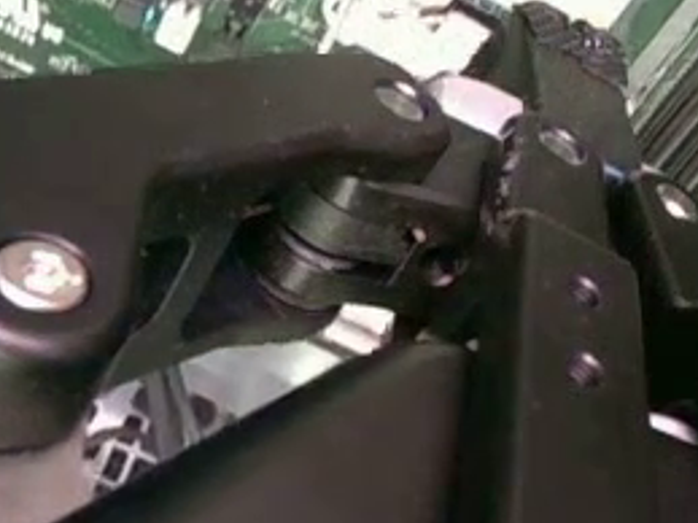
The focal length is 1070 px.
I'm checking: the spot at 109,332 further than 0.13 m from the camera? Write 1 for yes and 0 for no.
0
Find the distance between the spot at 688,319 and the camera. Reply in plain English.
The spot at 688,319 sits 10.1 cm from the camera.
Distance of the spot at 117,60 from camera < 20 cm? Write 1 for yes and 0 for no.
0
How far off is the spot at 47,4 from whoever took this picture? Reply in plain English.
In camera coordinates, the spot at 47,4 has a depth of 24.8 cm.
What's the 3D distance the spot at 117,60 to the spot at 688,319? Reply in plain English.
In the real scene, the spot at 117,60 and the spot at 688,319 are separated by 18.4 cm, point to point.
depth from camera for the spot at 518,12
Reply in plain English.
Along the camera's viewing axis, the spot at 518,12 is 15.2 cm out.
